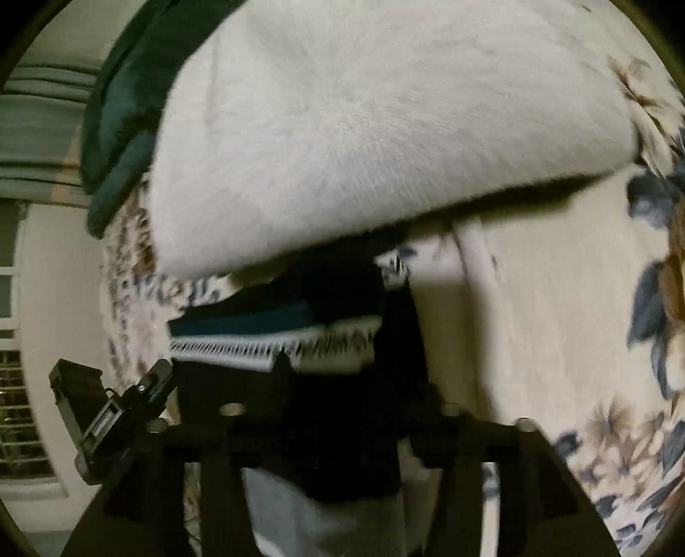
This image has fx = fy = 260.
What is the depth value of point (117, 220)?
[1] 0.232 m [2] 1.030 m [3] 0.489 m
=> [3] 0.489 m
Let me know how far beyond point (231, 291) point (132, 346) sits along the viewing direction.
[1] 0.095 m [2] 0.185 m
=> [2] 0.185 m
between point (553, 317) and point (501, 477) which is further from camera
[1] point (553, 317) [2] point (501, 477)
=> [1] point (553, 317)
